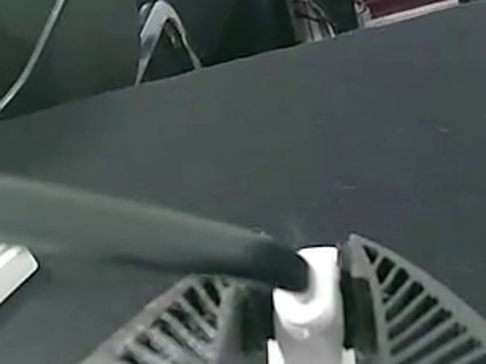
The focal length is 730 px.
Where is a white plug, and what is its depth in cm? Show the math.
Pixel: (310, 337)
Endpoints: (273, 320), (344, 320)
Size in pixels = 344 - 273 = 71 px
Actual size ≈ 1.1 cm
Depth = focal length × actual size / size in pixels = 730 × 1.1 / 71 = 11.3 cm
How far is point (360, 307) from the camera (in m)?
0.12
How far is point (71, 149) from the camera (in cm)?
43.4
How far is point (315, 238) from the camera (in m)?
0.34
